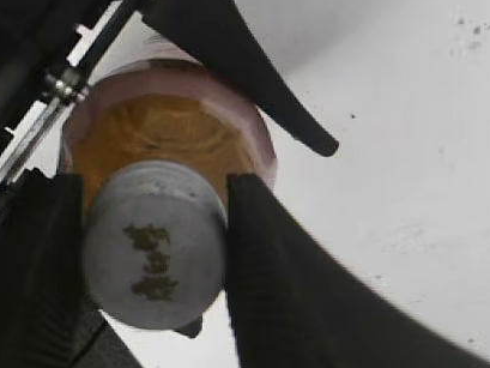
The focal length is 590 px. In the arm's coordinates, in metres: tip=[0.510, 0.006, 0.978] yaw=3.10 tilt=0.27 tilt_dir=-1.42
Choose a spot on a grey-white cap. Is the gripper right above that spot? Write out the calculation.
Grey-white cap: pixel (155, 243)
Where the gripper would land: (157, 221)
Offset right in the image ≈ 0.000 m
Offset up in the image ≈ 0.002 m
Image right, in the arm's axes = (cos(yaw), sin(yaw)) = (cos(3.10), sin(3.10)) = (-0.999, 0.042)
Image up, in the arm's axes = (-sin(yaw), cos(yaw)) = (-0.042, -0.999)
Move = offset right × image right + offset up × image up = 0.000 × (-0.999, 0.042) + 0.002 × (-0.042, -0.999) = (0.000, -0.002) m
New position = tip + move = (0.510, 0.006) + (0.000, -0.002) = (0.510, 0.004) m
Distance to move = √(0.000² + (-0.002)²) = 0.002 m
Lined up (within 0.02 m)? 0.002 < 0.02, so yes
